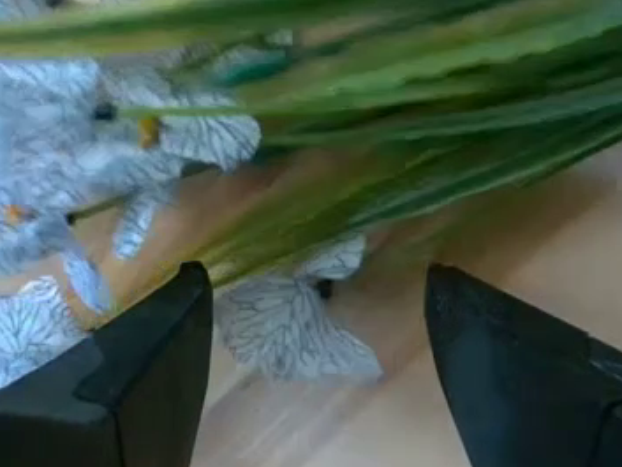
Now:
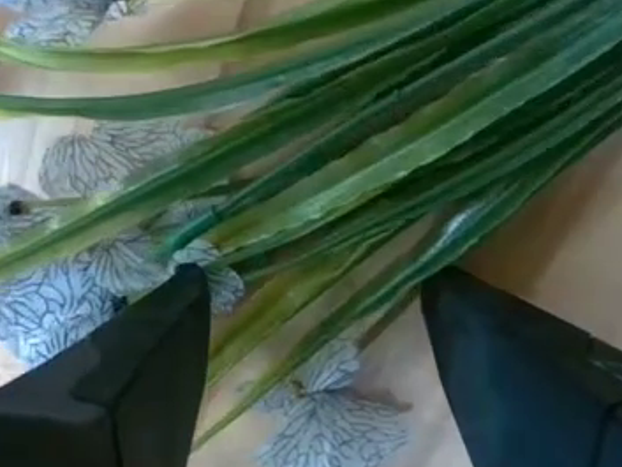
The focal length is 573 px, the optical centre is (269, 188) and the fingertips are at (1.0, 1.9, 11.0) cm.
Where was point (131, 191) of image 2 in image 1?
[205, 1]
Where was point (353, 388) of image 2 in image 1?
[341, 292]
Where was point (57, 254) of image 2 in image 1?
[86, 50]
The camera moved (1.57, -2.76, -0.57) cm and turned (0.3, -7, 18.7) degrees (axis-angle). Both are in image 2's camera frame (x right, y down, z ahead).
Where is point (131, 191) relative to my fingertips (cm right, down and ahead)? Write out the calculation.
In image 1: (205, 1)
Lens distortion: small
Corrected for the turn = (205, 1) rotated by (-0.3, 7, -18.7) degrees = (219, 25)
Parallax in y = 25 − 191 = -166 px
Pixels from centre = 25 − 188 = -163 px
Depth = (focal length × move down − pixels from centre × move ahead) / parallax = (573 × (-2.76) − (-163) × (-0.57)) / (-166) = (-1581.48 − 92.91) / (-166) = -1674.39 / (-166) = 10.1 cm
Right of the camera = (x − centre x) × depth / focal length = (131 − 269) × 10.1 / 573 = -2.4 cm
Down from the camera = (y − centre y) × depth / focal length = (191 − 188) × 10.1 / 573 = 0.1 cm
From the fingertips = (right, down, depth) − fingertips = (-2.4, 0.1, 10.1) − (1.0, 1.9, 11.0) = (-3.4, -1.8, -0.9) cm
Between the fingers? no
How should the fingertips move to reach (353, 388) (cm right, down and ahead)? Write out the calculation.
In image 1: (341, 292)
Lens distortion: small
Corrected for the turn = (341, 292) rotated by (-0.3, 7, -18.7) degrees = (444, 257)
Parallax in y = 257 − 388 = -131 px
Pixels from centre = 257 − 188 = 69 px
Depth = (focal length × move down − pixels from centre × move ahead) / parallax = (573 × (-2.76) − 69 × (-0.57)) / (-131) = (-1581.48 − (-39.33)) / (-131) = -1542.15 / (-131) = 11.8 cm
Right of the camera = (x − centre x) × depth / focal length = (353 − 269) × 11.8 / 573 = 1.7 cm
Down from the camera = (y − centre y) × depth / focal length = (388 − 188) × 11.8 / 573 = 4.1 cm
From the fingertips = (right, down, depth) − fingertips = (1.7, 4.1, 11.8) − (1.0, 1.9, 11.0) = (0.7, 2.2, 0.8) cm
Between the fingers? no
